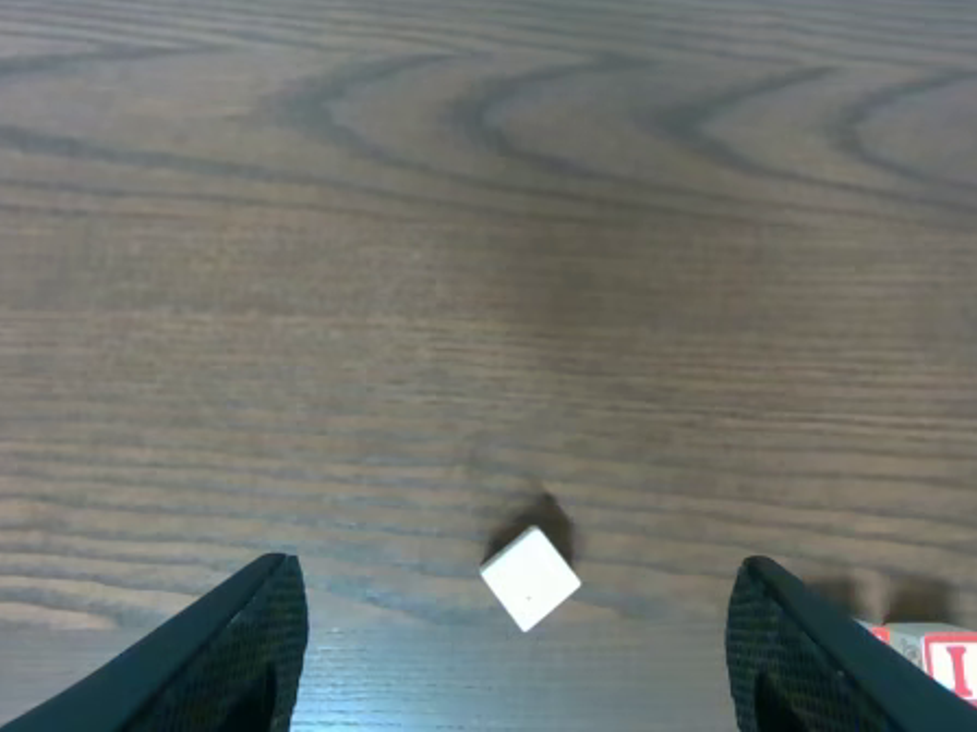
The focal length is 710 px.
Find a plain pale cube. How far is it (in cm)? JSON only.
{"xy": [533, 580], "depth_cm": 29.1}
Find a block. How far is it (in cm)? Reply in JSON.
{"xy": [949, 652], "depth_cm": 29.3}
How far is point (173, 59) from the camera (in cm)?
37.1
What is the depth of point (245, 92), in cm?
36.9
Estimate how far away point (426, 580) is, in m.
0.32
